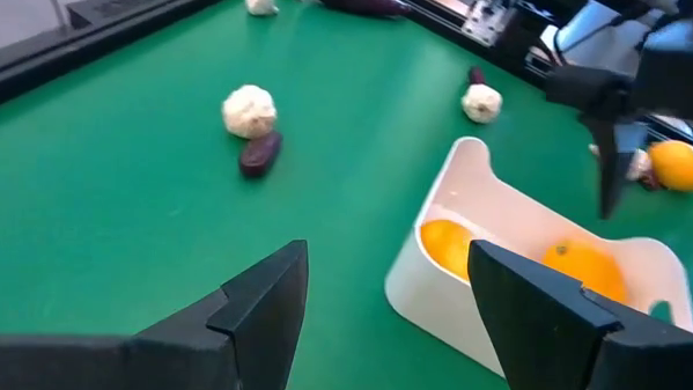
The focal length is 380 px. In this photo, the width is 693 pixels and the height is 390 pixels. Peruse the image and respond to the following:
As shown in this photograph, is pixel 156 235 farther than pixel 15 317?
Yes

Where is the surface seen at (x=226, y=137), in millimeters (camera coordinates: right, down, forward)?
(-108, -52, 338)

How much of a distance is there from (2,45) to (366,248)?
1.866m

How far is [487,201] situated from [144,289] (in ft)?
0.896

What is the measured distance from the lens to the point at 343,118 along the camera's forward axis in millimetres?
397

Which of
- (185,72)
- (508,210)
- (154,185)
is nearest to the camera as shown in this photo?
(154,185)

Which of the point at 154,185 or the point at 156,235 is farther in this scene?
the point at 154,185

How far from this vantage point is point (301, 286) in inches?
3.77

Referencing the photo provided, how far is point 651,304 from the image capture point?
0.278m

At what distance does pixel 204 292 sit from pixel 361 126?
229 mm

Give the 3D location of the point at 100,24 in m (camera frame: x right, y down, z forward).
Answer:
(-0.233, -0.161, 0.357)

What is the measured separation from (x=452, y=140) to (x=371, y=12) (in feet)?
0.846

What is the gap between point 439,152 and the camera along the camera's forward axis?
0.408m

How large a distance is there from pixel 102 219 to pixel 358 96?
27.9cm

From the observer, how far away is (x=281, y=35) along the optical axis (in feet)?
1.517

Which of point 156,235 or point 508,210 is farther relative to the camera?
point 508,210

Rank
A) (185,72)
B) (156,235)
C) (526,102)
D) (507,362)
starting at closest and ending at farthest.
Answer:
1. (507,362)
2. (156,235)
3. (185,72)
4. (526,102)

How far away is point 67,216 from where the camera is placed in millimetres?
256

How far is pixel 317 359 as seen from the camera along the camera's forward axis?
0.243 meters

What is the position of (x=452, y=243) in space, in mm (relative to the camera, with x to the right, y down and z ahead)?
(74, 34, 259)

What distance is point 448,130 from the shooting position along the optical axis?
43.7cm

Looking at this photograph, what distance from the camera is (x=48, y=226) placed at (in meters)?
0.248

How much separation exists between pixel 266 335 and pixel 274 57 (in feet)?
1.340
